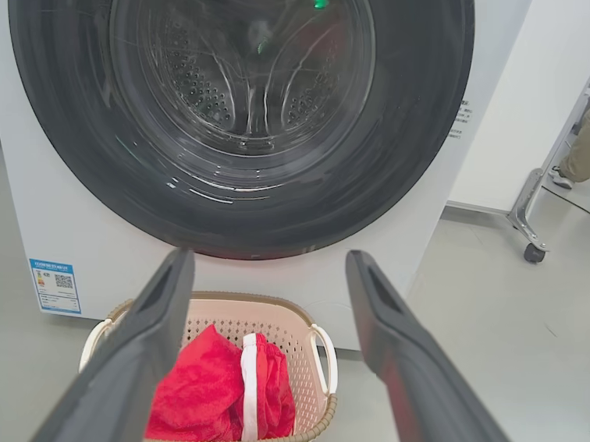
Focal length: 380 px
Query: Which is farther away in this picture, the surface at <69, 45> or the surface at <364, 433>? Use a full sentence.
Result: From the camera's viewpoint, the farther of the surface at <69, 45> and the surface at <364, 433> is the surface at <364, 433>.
Query: From the camera, how far is the surface at <227, 145>? No need to be exact. Use a full sentence.
Result: The depth of the surface at <227, 145> is 48 cm.
Query: Can you tell if the surface at <106, 232> is more than 90 cm away from the camera?
Result: no
Query: how far the surface at <23, 168> from the surface at <227, 145>
No need to be exact. Use a full sentence.
Result: As the crow flies, the surface at <23, 168> to the surface at <227, 145> is 26 cm.
Query: How far is the surface at <340, 216> to the surface at <364, 433>? No need to be exact. Use a full sentence.
Result: distance from the surface at <340, 216> to the surface at <364, 433> is roughly 33 cm
Query: Give me the range from the camera to the surface at <257, 105>. No need to be exact. Use a full sentence.
Result: The camera sees the surface at <257, 105> at a depth of 46 cm.
Query: Estimate the distance between the camera and the surface at <23, 168>. No need to be exact. Use a full sentence.
Result: The scene depth at the surface at <23, 168> is 45 cm.
Query: Estimate the distance between the camera and the surface at <340, 216>. No need to be exact. Use a full sentence.
Result: The estimated depth of the surface at <340, 216> from the camera is 46 cm.
